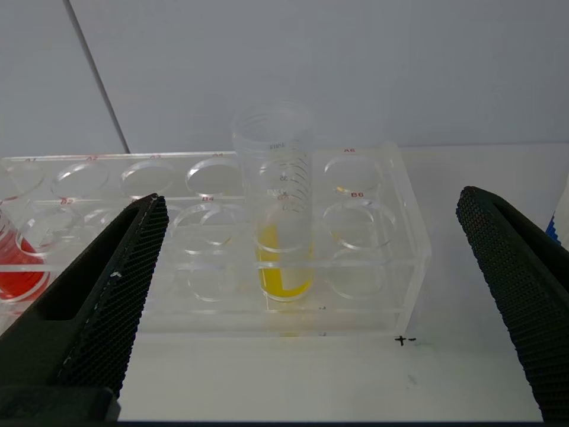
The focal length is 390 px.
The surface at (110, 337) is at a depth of 3.3 inches.
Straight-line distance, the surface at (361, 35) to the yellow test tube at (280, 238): 6.9 inches.
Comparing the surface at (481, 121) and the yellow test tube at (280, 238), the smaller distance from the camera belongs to the yellow test tube at (280, 238).
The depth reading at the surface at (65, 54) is 11.0 inches.
